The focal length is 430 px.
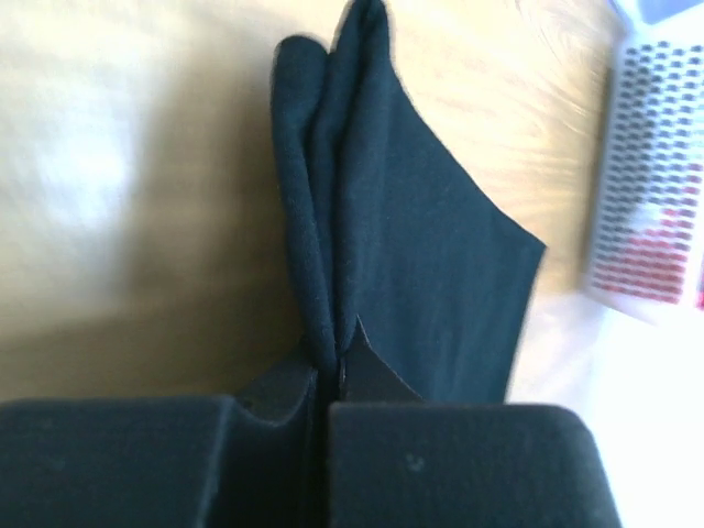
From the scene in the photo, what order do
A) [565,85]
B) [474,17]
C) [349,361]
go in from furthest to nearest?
[565,85]
[474,17]
[349,361]

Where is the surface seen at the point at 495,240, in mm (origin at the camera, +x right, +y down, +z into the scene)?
(97, -21, 298)

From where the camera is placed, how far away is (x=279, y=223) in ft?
0.55

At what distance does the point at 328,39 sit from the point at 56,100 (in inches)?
4.04

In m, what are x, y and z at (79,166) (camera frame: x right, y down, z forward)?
(-0.075, -0.028, 0.116)

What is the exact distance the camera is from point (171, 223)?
0.448 ft

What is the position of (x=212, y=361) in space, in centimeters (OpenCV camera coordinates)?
(-5.1, 3.3, 15.5)

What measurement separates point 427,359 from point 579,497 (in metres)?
0.22

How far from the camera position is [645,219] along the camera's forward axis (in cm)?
44.4

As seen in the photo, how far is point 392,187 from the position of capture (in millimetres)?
206

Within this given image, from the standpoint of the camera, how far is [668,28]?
43.3 cm

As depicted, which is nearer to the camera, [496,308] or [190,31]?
[190,31]

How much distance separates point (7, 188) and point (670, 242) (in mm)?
518

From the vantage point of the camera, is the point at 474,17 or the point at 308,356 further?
the point at 474,17

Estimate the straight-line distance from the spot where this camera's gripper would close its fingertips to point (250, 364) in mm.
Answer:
44

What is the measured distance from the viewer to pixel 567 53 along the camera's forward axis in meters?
0.35

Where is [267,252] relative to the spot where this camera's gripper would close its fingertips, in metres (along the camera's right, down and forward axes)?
(-0.028, -0.023, 0.015)

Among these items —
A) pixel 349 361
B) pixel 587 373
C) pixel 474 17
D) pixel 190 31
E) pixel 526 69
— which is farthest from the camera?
pixel 587 373

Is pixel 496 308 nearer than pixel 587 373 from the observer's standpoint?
Yes

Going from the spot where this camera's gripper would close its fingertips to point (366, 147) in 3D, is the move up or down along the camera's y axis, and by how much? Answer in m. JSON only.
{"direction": "up", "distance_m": 0.061}

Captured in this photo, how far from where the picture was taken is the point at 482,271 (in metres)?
0.29

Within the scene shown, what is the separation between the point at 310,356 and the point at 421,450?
76 millimetres

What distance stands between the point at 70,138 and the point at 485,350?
0.28 meters

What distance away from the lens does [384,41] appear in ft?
0.53

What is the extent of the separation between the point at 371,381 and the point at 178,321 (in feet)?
0.27

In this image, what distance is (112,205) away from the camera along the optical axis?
12.4 cm

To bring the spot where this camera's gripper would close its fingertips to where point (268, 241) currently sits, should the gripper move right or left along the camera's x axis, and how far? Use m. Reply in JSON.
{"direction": "left", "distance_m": 0.027}
